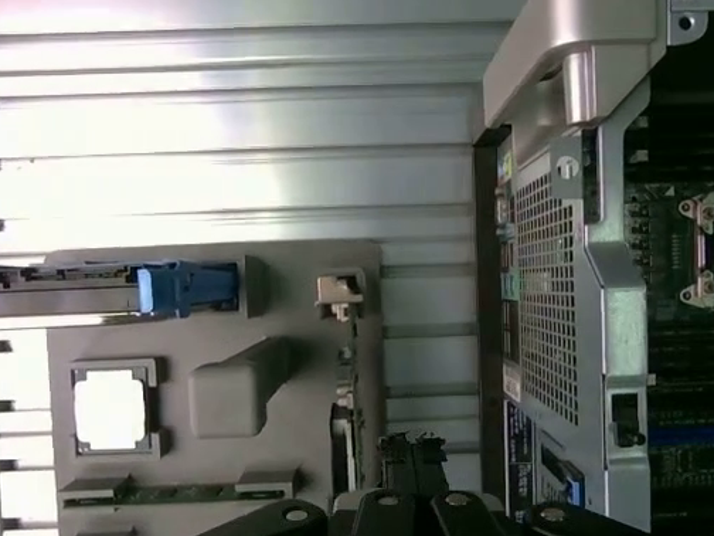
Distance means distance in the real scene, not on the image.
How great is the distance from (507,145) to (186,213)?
0.209 metres

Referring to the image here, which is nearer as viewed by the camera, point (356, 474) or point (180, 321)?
point (356, 474)

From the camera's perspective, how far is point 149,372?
0.354 m

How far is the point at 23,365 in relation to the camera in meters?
0.376

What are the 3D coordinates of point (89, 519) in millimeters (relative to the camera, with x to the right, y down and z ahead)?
(-175, 165, 362)

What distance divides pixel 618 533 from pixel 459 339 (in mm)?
273

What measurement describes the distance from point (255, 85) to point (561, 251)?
0.234 metres

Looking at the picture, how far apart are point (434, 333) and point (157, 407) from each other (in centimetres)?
18.7

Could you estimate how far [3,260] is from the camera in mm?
378

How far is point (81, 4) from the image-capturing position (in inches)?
14.96

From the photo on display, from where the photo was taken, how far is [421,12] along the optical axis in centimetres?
36.8

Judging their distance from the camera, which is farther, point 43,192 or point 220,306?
point 43,192

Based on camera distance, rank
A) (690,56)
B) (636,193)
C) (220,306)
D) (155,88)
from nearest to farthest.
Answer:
(690,56) < (220,306) < (636,193) < (155,88)

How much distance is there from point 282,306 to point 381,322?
6.6 cm

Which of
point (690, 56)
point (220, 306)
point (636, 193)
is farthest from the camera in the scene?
point (636, 193)

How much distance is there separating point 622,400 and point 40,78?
15.62 inches

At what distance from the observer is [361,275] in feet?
1.066

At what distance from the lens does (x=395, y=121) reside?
36.9 centimetres

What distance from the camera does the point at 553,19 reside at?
20.8cm

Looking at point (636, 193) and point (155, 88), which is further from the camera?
point (155, 88)

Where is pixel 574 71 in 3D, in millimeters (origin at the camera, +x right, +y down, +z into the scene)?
(82, -74, 210)

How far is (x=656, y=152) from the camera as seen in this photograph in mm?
343

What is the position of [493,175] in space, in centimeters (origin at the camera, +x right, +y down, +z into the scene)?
(8.6, -5.8, 35.1)
